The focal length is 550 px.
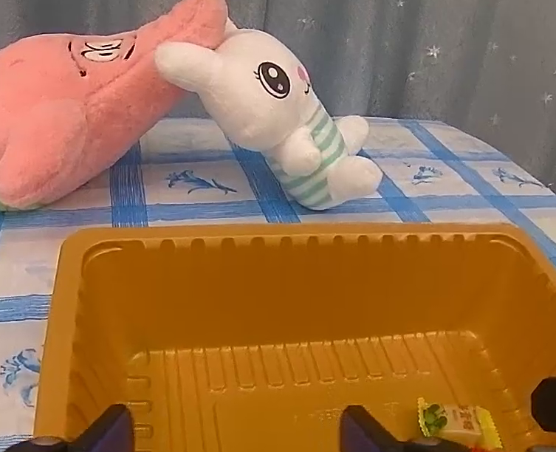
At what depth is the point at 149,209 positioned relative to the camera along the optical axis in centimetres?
42.9

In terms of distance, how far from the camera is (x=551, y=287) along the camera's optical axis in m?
0.280

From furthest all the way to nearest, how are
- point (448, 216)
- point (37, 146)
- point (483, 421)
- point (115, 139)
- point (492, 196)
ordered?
point (492, 196), point (448, 216), point (115, 139), point (37, 146), point (483, 421)

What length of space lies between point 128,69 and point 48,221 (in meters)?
0.130

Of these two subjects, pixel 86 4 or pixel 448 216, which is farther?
pixel 86 4

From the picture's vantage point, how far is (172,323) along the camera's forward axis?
0.937 feet

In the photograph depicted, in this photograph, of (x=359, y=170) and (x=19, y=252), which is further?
(x=359, y=170)

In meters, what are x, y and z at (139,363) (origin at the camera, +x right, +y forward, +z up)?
(-0.073, 0.280, -0.073)

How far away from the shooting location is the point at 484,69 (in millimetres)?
759

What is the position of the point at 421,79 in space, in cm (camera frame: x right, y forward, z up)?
(20.2, 74.3, 20.9)

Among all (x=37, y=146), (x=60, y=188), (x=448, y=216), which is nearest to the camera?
(x=37, y=146)

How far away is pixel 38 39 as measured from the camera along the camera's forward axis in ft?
1.268

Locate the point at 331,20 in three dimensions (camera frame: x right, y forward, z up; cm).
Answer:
(6.6, 62.8, 24.7)

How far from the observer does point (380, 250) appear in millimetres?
299

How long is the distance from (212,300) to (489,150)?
0.482 meters

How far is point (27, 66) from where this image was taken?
0.368 m

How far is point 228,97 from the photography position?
37.4 cm

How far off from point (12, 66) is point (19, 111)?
50 millimetres

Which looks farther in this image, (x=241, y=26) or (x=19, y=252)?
(x=241, y=26)

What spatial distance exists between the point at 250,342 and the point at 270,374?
2.3 cm

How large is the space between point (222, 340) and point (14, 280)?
14.9 centimetres

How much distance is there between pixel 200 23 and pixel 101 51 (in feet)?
0.274

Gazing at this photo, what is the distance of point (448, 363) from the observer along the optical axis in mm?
309
